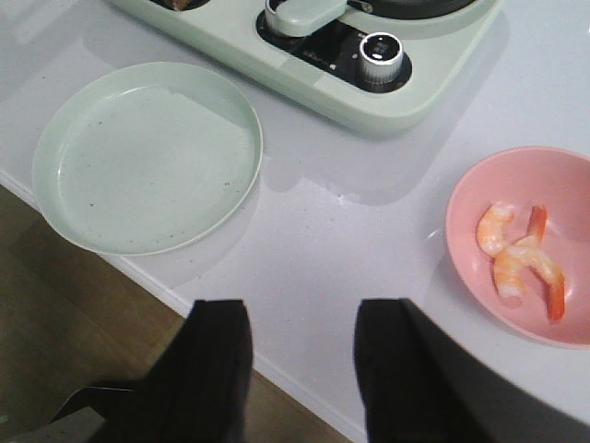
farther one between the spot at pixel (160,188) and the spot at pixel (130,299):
spot at pixel (130,299)
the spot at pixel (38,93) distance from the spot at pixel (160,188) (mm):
170
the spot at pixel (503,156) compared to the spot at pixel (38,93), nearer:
spot at pixel (503,156)
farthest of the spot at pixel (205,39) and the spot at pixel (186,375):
spot at pixel (205,39)
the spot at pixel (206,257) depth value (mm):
349
